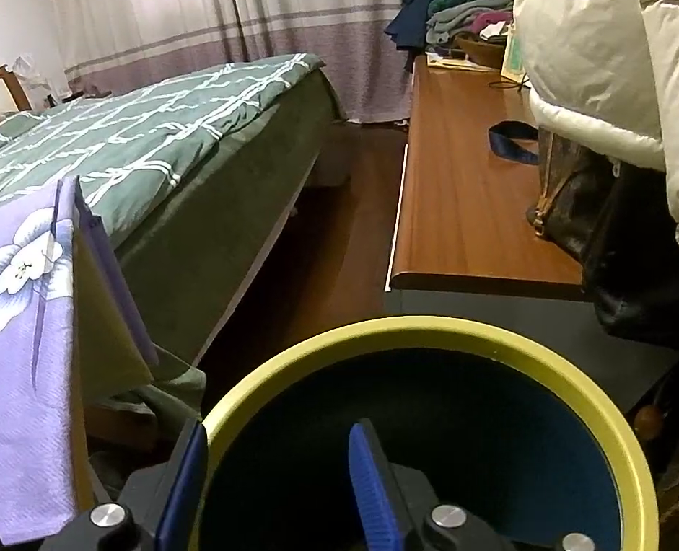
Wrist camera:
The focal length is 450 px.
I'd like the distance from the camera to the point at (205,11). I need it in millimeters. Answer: roughly 2459 mm
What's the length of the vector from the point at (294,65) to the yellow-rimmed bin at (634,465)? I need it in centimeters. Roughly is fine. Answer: roughly 183 cm
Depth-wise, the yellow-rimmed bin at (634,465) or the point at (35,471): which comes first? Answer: the point at (35,471)
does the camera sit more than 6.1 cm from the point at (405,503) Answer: yep
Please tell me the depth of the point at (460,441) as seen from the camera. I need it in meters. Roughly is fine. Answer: roughly 0.27 m
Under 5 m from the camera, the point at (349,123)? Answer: yep
